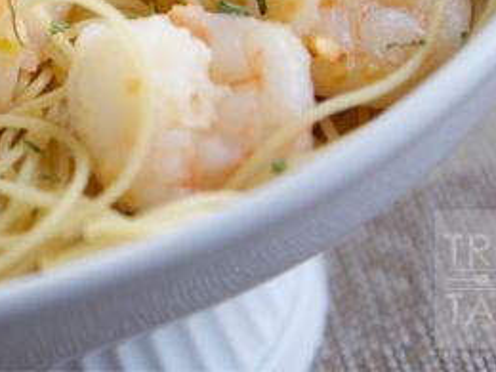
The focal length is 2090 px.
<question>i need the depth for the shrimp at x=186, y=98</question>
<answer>0.368 metres</answer>
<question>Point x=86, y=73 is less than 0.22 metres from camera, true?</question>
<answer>No</answer>
